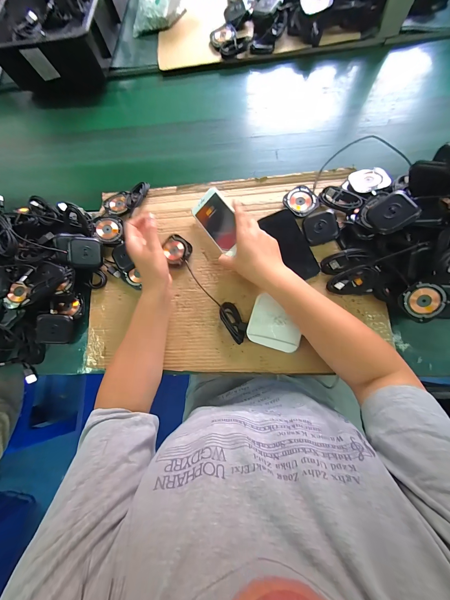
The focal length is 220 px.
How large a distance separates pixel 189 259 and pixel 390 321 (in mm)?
378

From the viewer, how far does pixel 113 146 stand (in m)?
0.578

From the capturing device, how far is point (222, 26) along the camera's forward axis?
551 millimetres

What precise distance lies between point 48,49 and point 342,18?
676mm

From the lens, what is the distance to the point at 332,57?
0.587 m

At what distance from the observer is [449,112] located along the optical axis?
0.593 meters

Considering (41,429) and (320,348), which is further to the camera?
(41,429)

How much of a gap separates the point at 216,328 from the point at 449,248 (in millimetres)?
370

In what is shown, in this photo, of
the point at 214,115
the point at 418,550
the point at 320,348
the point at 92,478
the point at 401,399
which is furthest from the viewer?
the point at 214,115

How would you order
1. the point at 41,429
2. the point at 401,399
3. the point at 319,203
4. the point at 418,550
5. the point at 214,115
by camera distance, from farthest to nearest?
the point at 41,429 > the point at 214,115 > the point at 319,203 > the point at 401,399 > the point at 418,550

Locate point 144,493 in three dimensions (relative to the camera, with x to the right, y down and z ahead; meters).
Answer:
(-0.082, 0.197, 0.228)

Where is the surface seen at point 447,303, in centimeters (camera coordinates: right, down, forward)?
(34.0, 0.6, 34.2)

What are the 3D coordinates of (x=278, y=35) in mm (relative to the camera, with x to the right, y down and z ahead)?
(125, -620, 524)

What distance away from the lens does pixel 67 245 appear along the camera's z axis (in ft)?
1.368

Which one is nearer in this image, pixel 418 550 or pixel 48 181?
pixel 418 550

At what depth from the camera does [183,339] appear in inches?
16.37

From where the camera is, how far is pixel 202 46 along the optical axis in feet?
1.833

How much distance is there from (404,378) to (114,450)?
385 mm

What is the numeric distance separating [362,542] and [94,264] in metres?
0.519

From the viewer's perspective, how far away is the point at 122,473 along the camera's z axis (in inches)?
10.08

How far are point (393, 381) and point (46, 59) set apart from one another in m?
0.952

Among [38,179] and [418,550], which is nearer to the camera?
[418,550]

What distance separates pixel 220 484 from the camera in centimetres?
23.1
